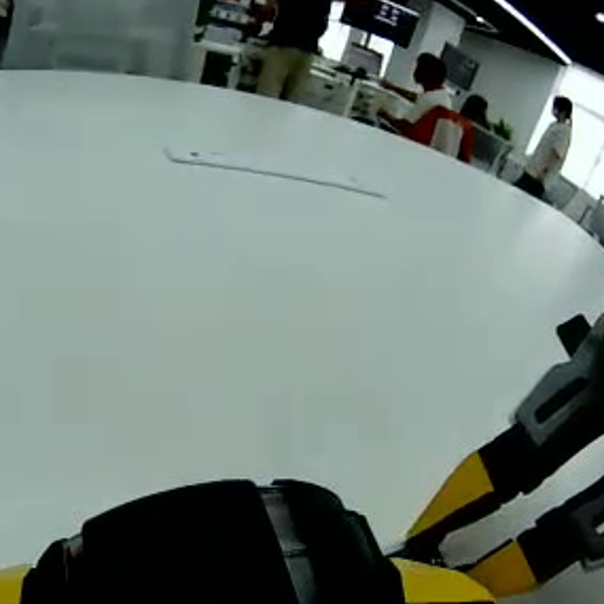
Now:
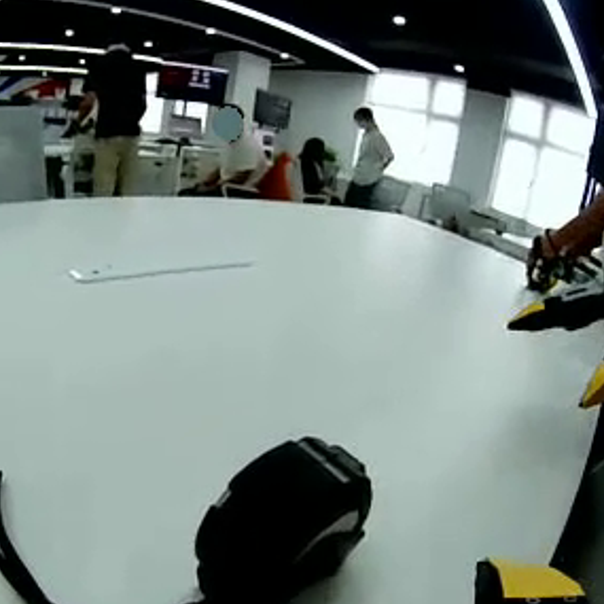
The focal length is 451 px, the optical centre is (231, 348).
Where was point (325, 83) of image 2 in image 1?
[515, 59]
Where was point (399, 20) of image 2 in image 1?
[601, 17]
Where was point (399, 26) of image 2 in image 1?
[600, 24]
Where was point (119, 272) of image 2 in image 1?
[223, 162]
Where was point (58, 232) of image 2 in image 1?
[178, 111]
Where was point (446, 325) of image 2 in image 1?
hidden
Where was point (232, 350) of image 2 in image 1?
[315, 285]
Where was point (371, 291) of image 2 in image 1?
[513, 275]
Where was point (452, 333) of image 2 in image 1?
hidden
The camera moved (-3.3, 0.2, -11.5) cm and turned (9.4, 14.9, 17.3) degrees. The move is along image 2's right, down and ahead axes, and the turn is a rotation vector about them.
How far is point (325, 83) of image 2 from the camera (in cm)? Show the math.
Same point in image 1: (515, 59)
Lens distortion: too large to triangulate
Depth ~ 613.6 cm
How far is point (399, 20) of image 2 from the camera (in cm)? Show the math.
Same point in image 1: (601, 17)
Lens distortion: too large to triangulate
Depth ~ 387.7 cm
